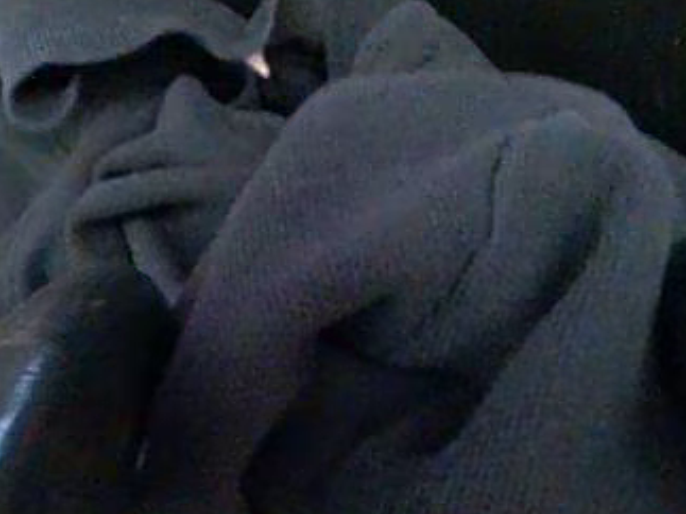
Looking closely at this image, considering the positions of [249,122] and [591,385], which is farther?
[249,122]

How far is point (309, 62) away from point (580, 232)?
12.9 centimetres

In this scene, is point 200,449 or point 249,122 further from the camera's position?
point 249,122

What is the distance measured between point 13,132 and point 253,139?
0.087 m

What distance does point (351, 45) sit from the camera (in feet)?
0.652

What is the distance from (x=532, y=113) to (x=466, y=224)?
0.061 ft

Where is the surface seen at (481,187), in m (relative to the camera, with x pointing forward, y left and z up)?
(0.088, -0.014, 0.007)

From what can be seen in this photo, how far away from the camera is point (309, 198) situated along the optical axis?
0.090 meters

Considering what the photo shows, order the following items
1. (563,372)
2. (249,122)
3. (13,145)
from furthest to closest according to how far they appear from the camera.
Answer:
(13,145) > (249,122) > (563,372)

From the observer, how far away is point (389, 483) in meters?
0.086

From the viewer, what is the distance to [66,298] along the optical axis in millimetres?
84

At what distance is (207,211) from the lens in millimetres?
138

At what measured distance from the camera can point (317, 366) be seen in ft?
0.301

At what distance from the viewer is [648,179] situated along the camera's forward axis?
9.0cm

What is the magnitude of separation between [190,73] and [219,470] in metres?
0.128

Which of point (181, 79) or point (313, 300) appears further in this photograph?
point (181, 79)

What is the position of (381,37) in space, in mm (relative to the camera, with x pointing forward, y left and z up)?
(163, -7, 41)

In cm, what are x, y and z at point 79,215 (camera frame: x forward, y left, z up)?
(14.5, 4.5, 0.7)

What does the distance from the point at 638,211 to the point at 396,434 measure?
0.110 feet

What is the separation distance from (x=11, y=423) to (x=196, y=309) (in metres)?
0.030

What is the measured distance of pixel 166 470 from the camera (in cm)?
9.0

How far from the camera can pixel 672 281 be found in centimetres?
9.4

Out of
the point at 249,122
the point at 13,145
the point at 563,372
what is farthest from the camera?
the point at 13,145
